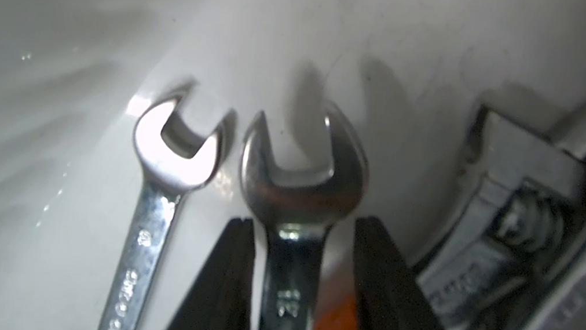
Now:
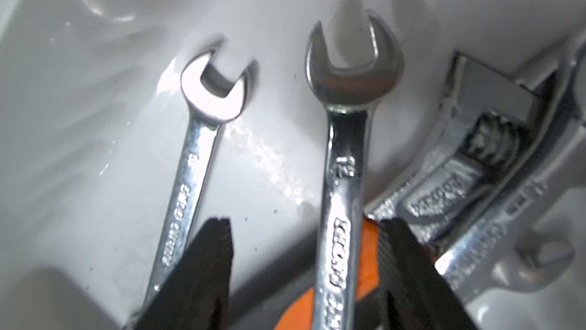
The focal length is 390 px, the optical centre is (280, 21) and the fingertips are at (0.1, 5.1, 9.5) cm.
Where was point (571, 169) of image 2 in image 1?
out of view
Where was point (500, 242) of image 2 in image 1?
out of view
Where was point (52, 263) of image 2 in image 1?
out of view
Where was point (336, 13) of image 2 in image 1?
[336, 58]
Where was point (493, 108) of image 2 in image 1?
[529, 179]
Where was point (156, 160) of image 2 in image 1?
[94, 233]
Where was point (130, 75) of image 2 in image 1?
[63, 125]
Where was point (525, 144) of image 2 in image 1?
[571, 227]
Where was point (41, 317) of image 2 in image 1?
out of view
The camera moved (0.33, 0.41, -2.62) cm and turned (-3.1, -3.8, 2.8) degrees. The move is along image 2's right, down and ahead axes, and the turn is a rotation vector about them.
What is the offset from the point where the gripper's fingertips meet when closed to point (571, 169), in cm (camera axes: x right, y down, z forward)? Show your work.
Match in image 1: out of view, so can't triangulate
Depth by eye ~ 10.4 cm
Right of the camera ~ 7.7 cm
Down from the camera ~ 3.7 cm
From the fingertips = (right, down, depth) - fingertips = (7.7, 3.7, 10.4) - (0.1, 5.1, 9.5) = (7.6, -1.4, 0.9) cm
Would the fingertips close on that exact spot? no
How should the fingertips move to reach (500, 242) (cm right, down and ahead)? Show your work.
Match in image 1: out of view, so can't triangulate
Depth by eye ~ 11.4 cm
Right of the camera ~ 6.4 cm
Down from the camera ~ 6.0 cm
From the fingertips = (right, down, depth) - fingertips = (6.4, 6.0, 11.4) - (0.1, 5.1, 9.5) = (6.3, 0.9, 1.9) cm
Would the fingertips close on that exact spot? no
